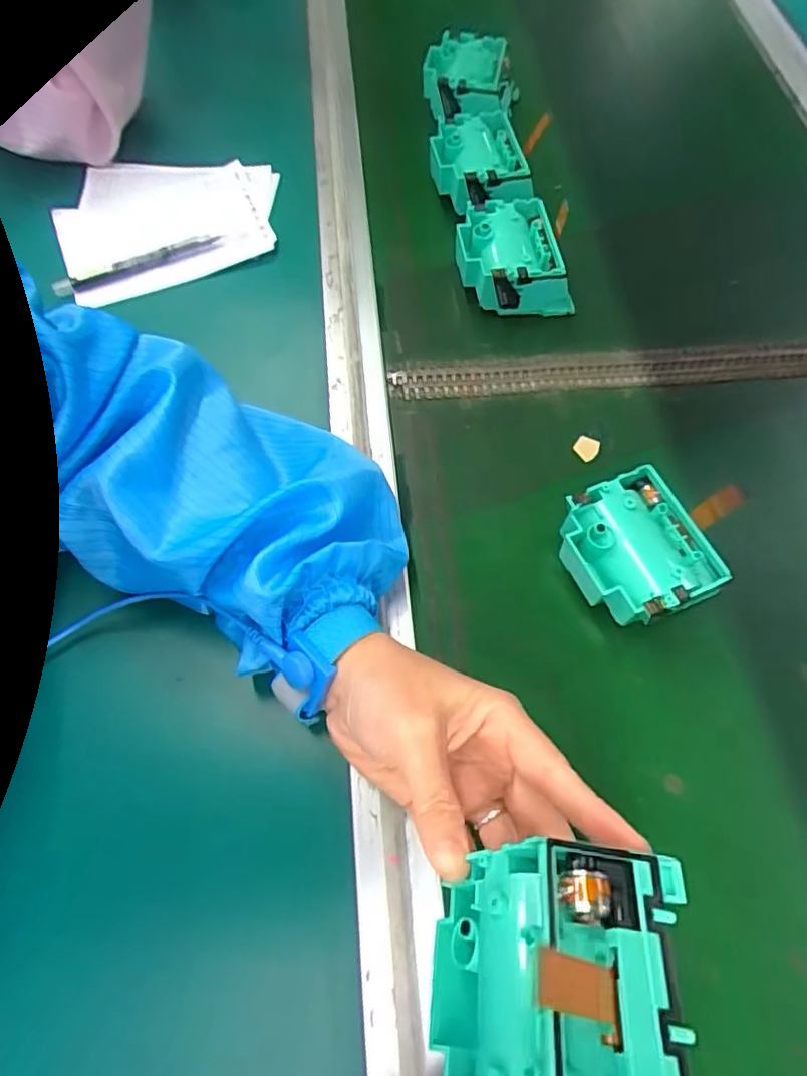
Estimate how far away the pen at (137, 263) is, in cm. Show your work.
Edge pixels: (54, 291), (221, 238)
True size parallel to the image plane ≈ 13.0 cm
Size in pixels = √((221 − 54)² + (291 − 238)²) = 175 px
Focal length ≈ 600 px
Distance from the camera = focal length × true size ÷ size in pixels = 600 × 13.0 ÷ 175 = 44.6 cm
